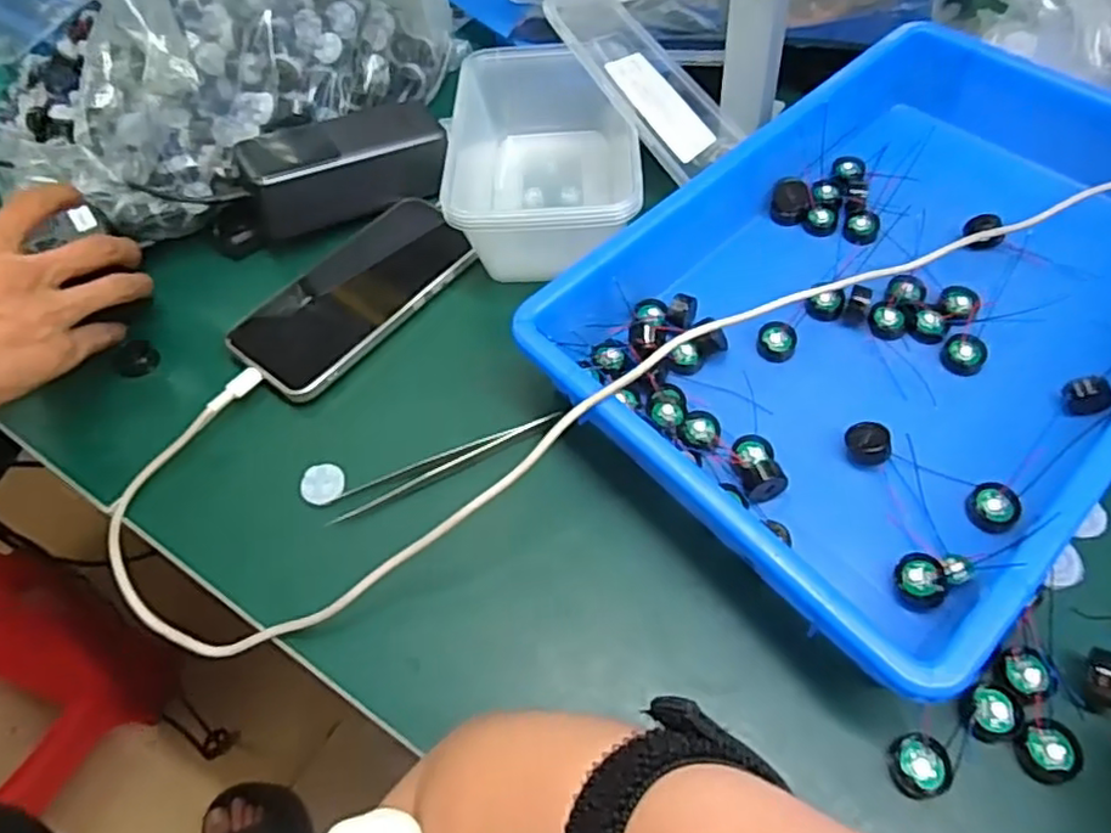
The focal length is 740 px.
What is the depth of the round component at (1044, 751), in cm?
29.1
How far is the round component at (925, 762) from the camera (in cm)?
28.9
